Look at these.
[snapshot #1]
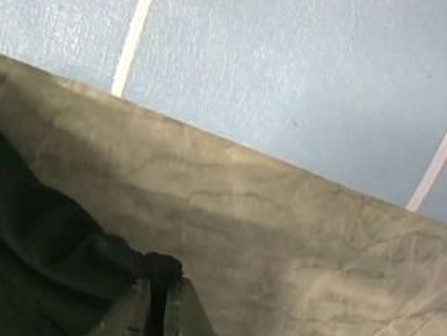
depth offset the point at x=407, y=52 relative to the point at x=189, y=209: -0.023 m.
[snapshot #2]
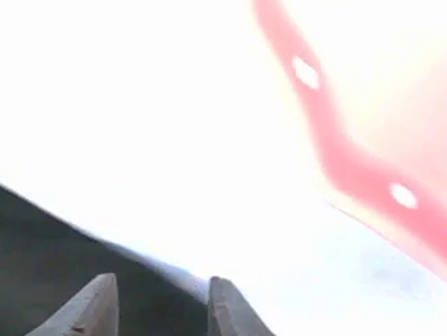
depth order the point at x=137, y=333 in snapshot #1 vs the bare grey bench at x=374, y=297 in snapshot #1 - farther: The bare grey bench at x=374, y=297 in snapshot #1.
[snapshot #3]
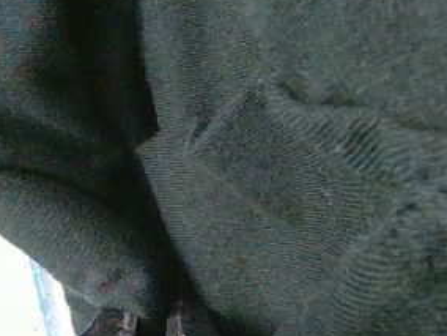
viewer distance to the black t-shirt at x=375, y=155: 0.086 m.
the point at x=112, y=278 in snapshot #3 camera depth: 0.126 m.
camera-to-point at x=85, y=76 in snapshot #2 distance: 0.167 m.
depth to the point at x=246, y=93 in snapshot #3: 0.102 m.
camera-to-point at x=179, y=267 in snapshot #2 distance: 0.187 m.
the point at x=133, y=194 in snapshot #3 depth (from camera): 0.139 m.
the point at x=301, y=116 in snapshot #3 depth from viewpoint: 0.093 m.
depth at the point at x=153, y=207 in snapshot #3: 0.140 m.
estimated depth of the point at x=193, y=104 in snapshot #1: 0.161 m.
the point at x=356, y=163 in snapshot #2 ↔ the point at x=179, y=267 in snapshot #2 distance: 0.061 m.
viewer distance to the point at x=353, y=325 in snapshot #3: 0.093 m.
